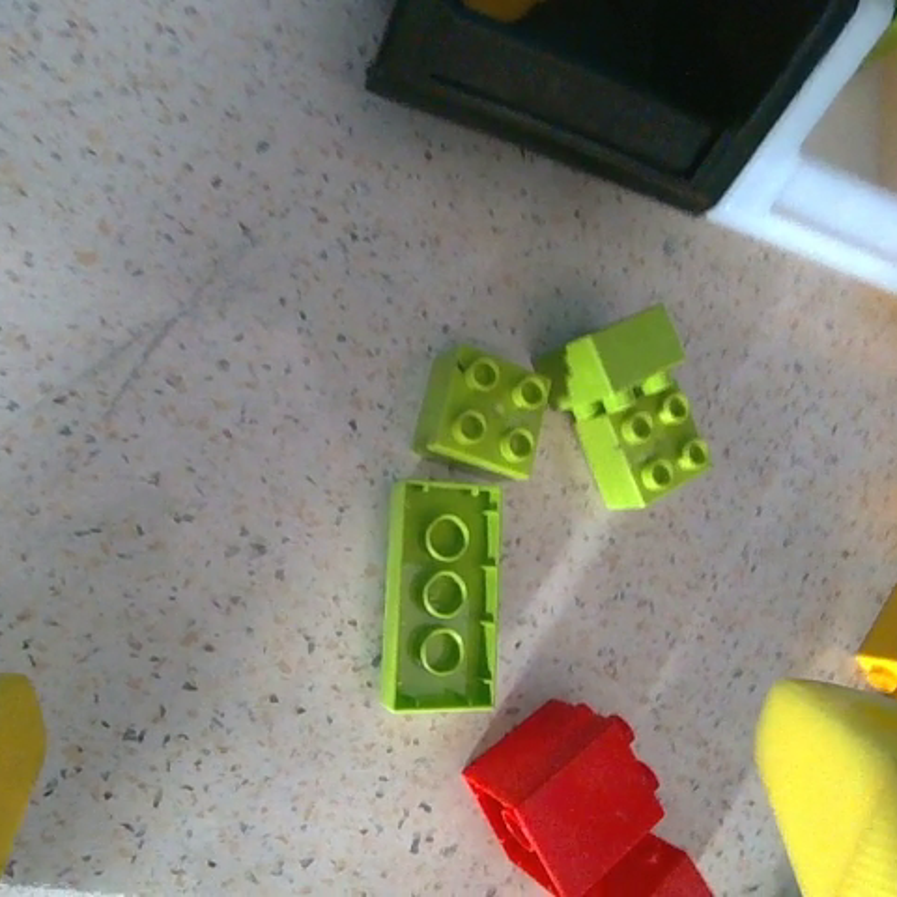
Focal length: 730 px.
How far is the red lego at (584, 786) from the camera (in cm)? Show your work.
Real size: about 4.7 cm
Opposite edges: (505, 850), (632, 748)
Apparent size = sqrt((632 - 505)^2 + (850 - 748)^2) = 163 px
Depth = focal length * real size / apparent size = 730 * 4.7 / 163 = 21.0 cm
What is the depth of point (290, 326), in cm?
21.2
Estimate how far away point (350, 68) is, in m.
0.23
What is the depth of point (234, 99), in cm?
21.4
